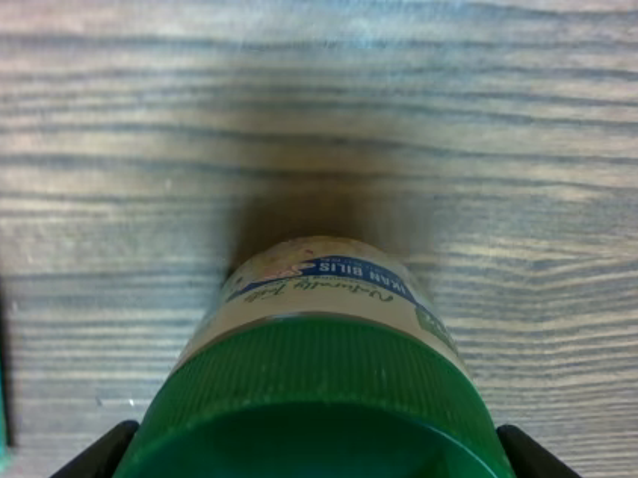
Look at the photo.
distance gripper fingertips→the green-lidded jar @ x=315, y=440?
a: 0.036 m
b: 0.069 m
a: 0.036 m
